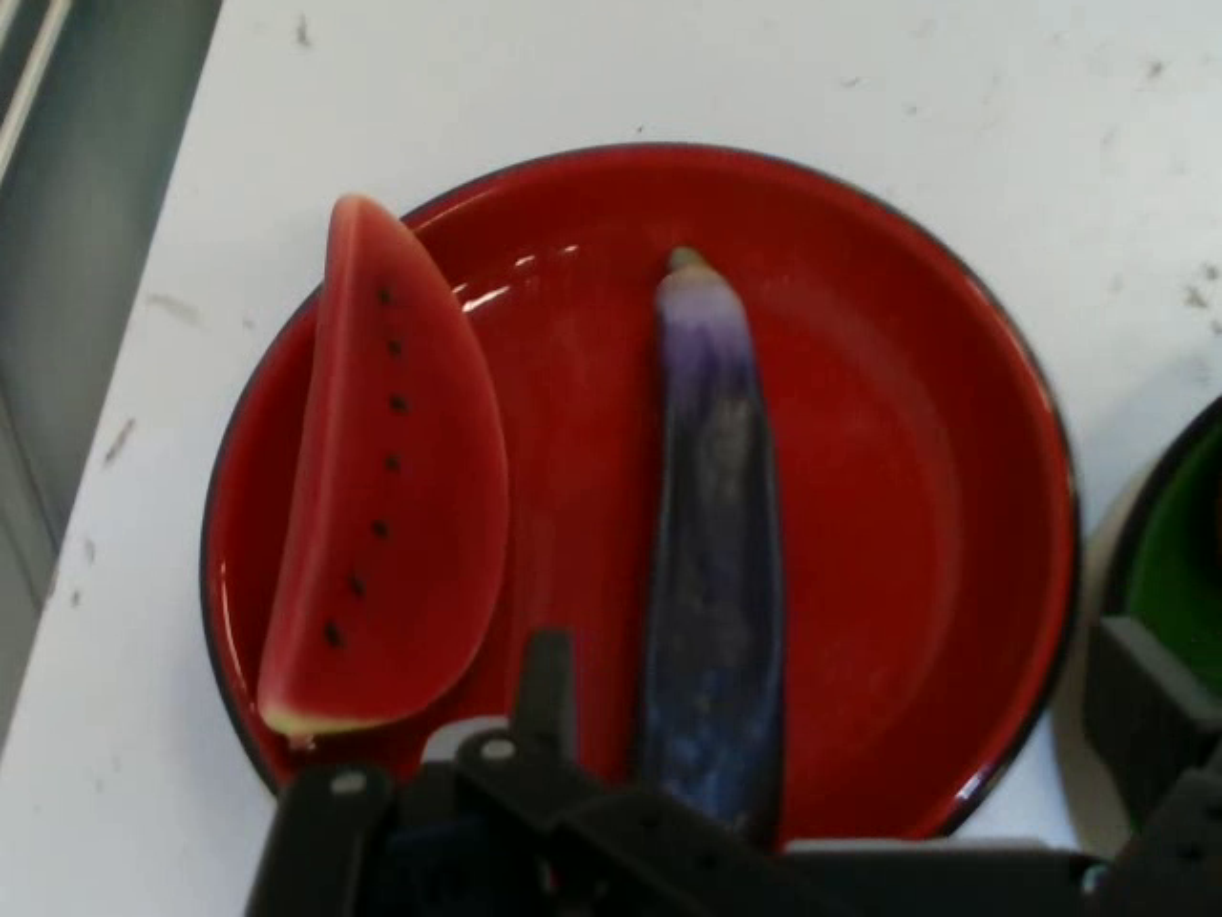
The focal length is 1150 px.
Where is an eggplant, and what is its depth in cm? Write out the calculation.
Pixel: (715, 574)
Opposite edges: (656, 544), (780, 549)
Size in pixels = √((780 - 656)² + (549 - 544)²) = 124 px
True size ≈ 3.3 cm
Distance from the camera = focal length · true size / size in pixels = 1150 · 3.3 / 124 = 30.6 cm
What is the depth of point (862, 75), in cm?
41.2
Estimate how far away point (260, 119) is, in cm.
44.3
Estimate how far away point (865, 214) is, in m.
0.349
